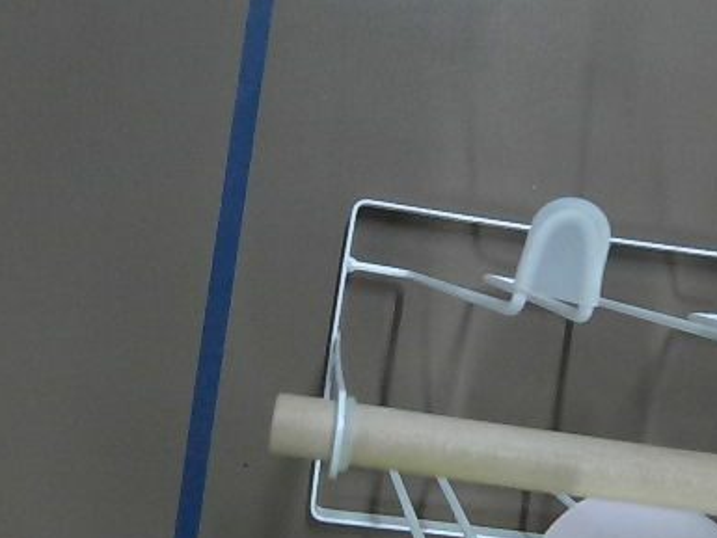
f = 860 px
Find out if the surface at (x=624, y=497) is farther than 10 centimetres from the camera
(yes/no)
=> Yes
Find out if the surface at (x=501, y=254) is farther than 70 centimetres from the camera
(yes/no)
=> No
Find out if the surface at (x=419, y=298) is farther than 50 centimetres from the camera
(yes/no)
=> No
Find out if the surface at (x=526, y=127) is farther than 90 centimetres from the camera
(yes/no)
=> No
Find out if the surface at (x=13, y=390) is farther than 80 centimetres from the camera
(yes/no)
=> No
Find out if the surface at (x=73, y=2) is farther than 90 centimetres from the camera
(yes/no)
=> No
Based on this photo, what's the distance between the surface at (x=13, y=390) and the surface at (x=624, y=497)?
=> 26.4 centimetres
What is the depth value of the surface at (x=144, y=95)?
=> 36.1 centimetres
